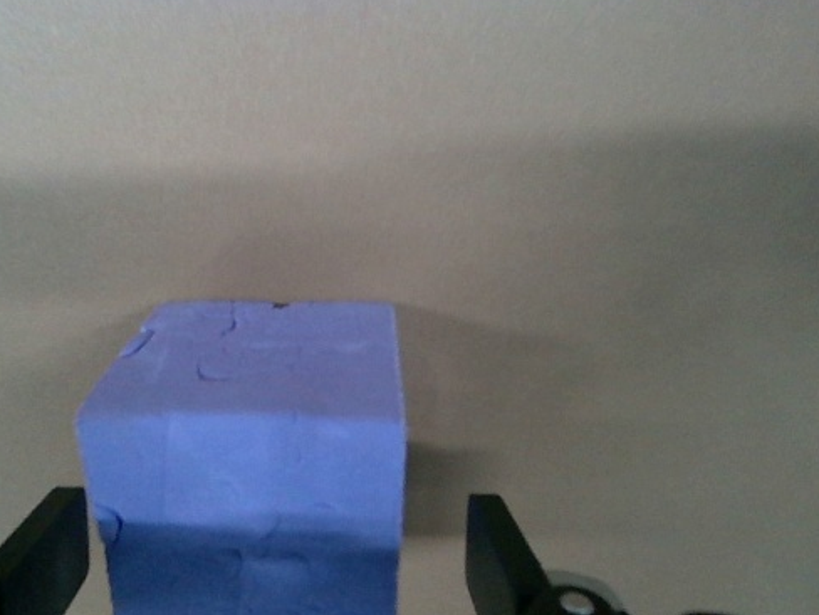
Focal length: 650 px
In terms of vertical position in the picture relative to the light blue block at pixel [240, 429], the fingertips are further down.
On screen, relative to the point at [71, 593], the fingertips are higher.
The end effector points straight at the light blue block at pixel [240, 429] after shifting 0.1 inches left and 1.6 inches up.
